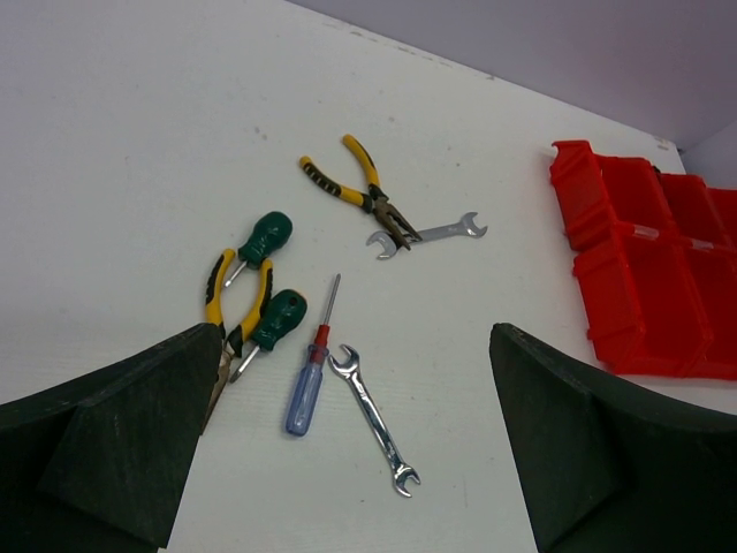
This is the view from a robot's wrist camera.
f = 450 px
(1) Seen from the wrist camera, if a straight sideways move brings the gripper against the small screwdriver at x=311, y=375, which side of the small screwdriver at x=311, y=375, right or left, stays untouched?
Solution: Left
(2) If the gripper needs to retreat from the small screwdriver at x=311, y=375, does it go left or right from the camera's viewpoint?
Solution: Right
